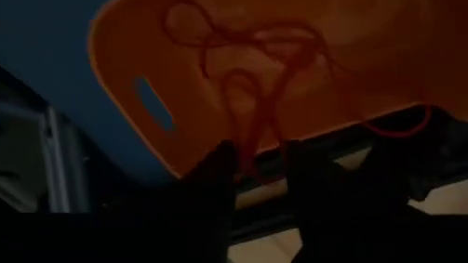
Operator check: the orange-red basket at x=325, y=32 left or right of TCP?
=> Right
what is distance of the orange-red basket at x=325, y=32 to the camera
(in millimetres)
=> 157 mm
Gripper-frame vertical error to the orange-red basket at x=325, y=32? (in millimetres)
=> Up by 34 mm
